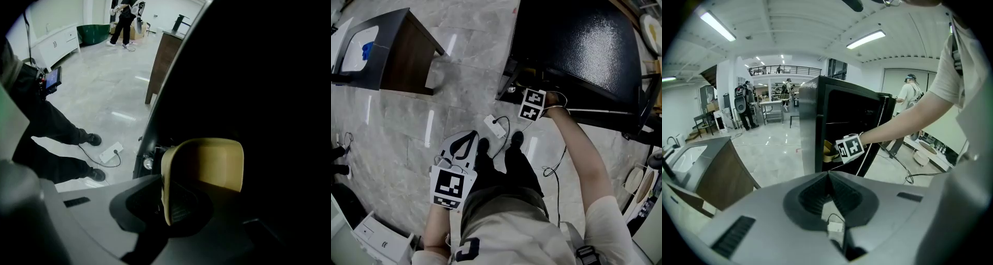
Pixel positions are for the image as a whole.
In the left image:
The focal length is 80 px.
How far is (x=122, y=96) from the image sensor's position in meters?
0.900

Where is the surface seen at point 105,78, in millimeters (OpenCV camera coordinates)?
(-859, -783, 903)

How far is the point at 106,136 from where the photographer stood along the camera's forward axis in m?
0.715

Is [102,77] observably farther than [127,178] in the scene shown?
Yes

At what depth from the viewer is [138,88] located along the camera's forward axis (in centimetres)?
101.8

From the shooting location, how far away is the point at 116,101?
860 millimetres

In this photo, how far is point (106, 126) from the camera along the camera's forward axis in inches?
29.14

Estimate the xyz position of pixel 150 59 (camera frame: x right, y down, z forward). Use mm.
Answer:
(-309, -1497, 1350)

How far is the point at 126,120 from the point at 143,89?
1.684 feet

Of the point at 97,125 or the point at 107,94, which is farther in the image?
the point at 107,94

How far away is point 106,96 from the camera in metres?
0.829

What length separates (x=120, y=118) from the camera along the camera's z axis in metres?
0.817

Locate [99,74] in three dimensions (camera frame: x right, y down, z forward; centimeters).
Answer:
(-100.7, -89.5, 89.0)

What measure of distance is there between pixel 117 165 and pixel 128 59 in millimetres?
1782

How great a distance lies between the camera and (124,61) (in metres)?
1.129

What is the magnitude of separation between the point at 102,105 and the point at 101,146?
0.476m

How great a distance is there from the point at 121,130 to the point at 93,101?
0.542 metres

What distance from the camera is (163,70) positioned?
0.577 metres

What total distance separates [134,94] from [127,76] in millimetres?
386

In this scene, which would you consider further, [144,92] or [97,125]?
[144,92]

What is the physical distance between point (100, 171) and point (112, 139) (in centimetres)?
32.1
